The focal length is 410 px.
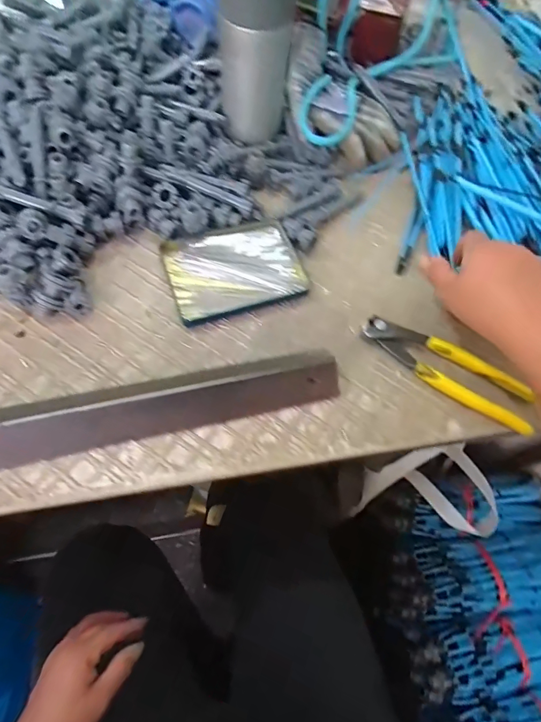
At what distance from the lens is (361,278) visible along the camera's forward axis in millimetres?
420

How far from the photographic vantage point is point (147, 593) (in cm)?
61.0

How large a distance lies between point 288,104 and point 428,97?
0.658ft

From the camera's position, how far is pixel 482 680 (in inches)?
23.20

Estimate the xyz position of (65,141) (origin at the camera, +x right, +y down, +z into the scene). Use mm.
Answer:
(-193, -206, 385)

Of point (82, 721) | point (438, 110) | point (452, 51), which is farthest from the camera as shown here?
point (452, 51)

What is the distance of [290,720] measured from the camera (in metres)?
0.348

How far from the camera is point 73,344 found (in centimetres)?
36.0

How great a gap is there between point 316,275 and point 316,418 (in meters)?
0.147

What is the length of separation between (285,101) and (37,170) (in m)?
0.277

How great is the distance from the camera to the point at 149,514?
986mm

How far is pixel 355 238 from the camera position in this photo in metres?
0.440

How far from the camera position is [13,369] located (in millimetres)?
344

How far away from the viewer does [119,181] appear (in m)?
0.396

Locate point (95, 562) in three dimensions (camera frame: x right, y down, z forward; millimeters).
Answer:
(-262, 301, 613)

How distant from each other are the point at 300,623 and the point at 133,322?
32.0cm

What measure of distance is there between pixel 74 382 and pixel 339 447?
0.227m

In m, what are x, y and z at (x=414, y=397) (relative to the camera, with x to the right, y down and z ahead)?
(0.126, 0.032, 0.359)

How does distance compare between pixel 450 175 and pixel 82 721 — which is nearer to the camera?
pixel 82 721

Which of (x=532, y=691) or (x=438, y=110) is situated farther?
(x=532, y=691)

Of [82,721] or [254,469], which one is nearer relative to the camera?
[254,469]

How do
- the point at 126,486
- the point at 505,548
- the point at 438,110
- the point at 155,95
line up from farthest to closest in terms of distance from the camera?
the point at 505,548 → the point at 438,110 → the point at 155,95 → the point at 126,486

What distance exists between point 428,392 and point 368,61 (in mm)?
470
